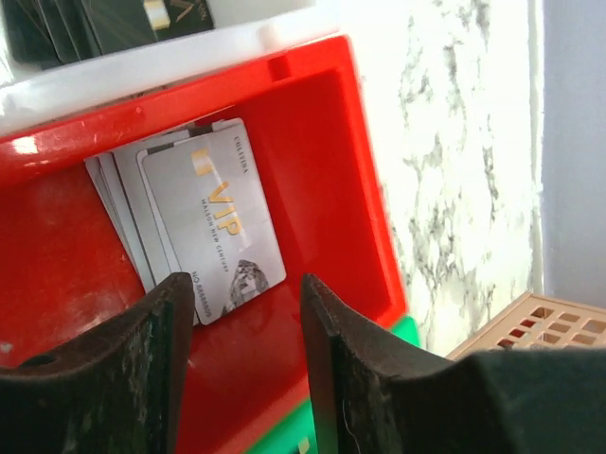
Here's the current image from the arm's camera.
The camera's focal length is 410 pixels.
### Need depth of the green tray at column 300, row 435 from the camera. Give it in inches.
6.0 inches.

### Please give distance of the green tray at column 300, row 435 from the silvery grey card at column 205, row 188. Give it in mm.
113 millimetres.

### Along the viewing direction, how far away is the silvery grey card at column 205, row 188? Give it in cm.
19.5 centimetres.

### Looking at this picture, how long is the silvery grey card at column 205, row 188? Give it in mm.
86 millimetres.

